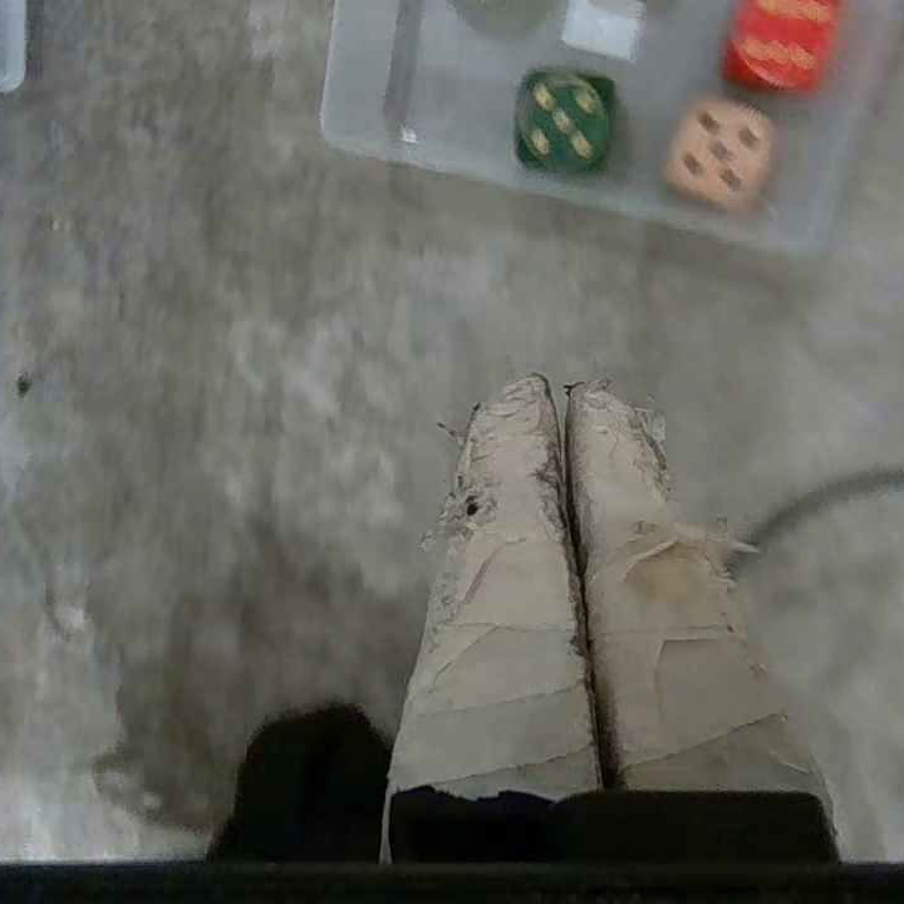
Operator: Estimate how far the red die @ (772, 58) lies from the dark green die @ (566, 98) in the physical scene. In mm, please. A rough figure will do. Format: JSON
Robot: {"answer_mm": 104}
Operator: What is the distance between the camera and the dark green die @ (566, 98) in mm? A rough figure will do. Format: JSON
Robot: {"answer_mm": 424}
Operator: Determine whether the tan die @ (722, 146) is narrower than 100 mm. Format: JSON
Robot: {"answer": true}
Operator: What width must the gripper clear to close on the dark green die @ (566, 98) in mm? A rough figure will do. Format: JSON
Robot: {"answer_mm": 53}
